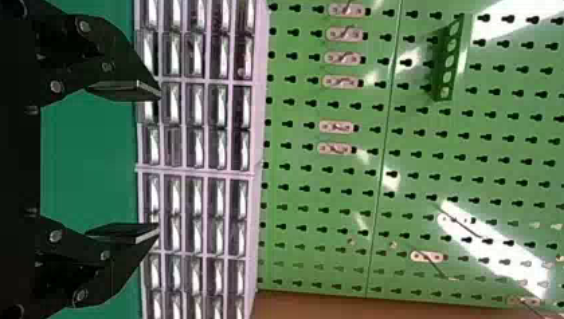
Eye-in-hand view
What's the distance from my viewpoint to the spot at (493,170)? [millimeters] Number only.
700
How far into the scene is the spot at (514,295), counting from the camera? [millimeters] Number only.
757
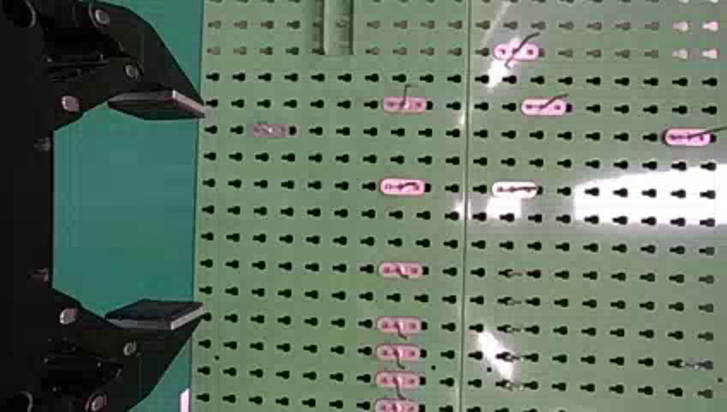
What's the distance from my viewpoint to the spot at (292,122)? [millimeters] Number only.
670
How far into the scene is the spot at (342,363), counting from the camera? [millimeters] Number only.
665
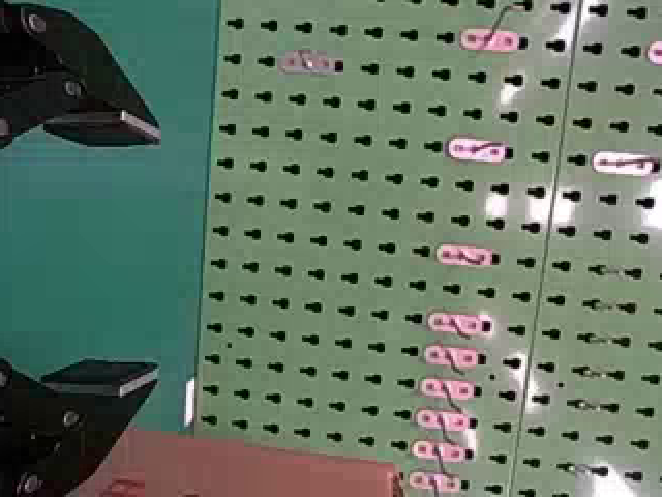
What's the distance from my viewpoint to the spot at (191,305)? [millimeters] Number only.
686
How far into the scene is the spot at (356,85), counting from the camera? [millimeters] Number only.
621
